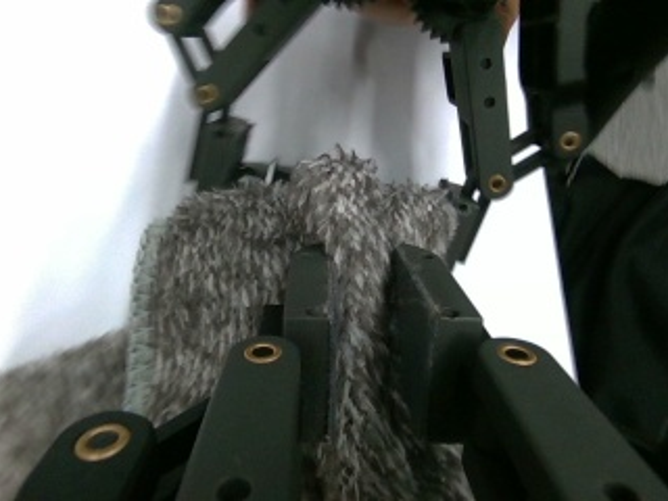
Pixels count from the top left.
Q: What depth does the camera see the spot at pixel x=74, y=364 at?
A: approximately 14.0 cm
Q: Where in the image can you see a grey fuzzy cloth?
A: x=224, y=282
Q: which one closer to camera, the spot at pixel x=178, y=49 or the spot at pixel x=631, y=140?
A: the spot at pixel x=178, y=49
